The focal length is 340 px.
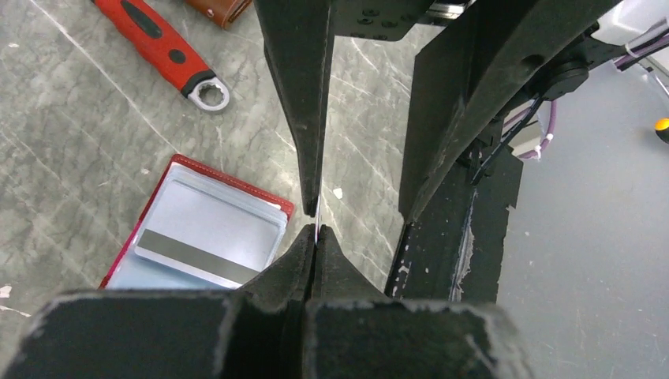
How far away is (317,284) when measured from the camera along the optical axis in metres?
0.083

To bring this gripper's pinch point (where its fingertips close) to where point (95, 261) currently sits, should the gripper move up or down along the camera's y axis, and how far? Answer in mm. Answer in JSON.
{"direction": "down", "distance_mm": 31}

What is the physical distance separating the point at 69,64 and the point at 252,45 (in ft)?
0.483

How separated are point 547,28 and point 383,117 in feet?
0.909

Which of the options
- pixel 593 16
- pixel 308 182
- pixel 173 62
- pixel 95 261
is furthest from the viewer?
pixel 173 62

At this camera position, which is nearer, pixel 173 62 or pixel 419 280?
pixel 173 62

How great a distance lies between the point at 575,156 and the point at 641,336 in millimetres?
237

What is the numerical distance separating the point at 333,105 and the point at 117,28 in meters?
0.194

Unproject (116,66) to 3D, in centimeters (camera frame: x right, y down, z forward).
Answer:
(-17.6, -10.1, 27.3)

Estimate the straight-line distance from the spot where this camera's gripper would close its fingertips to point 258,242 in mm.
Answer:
119

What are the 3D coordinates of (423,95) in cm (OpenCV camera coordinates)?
(3.7, -3.9, 13.9)

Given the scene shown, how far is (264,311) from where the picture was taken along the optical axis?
4.0 centimetres

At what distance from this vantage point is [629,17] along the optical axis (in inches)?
9.71

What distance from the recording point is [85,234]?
23.6 cm

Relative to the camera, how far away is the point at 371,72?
0.370 metres

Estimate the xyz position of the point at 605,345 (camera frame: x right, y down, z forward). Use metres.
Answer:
(0.315, 0.178, 0.391)

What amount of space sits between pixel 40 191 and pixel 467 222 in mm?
368

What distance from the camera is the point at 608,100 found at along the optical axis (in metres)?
0.533

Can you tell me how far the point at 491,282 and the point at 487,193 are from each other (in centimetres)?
9.7

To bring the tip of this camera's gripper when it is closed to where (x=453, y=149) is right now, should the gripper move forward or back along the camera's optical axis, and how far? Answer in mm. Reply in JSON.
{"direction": "back", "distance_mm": 28}

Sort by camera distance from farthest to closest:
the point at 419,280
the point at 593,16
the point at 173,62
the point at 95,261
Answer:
1. the point at 419,280
2. the point at 173,62
3. the point at 95,261
4. the point at 593,16

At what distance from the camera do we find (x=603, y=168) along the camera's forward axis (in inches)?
18.88

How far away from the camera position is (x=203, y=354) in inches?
1.20

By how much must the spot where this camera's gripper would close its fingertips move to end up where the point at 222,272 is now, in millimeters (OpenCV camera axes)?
(-74, 40, 96)

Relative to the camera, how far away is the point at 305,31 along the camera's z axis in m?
0.087

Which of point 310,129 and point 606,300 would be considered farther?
point 606,300
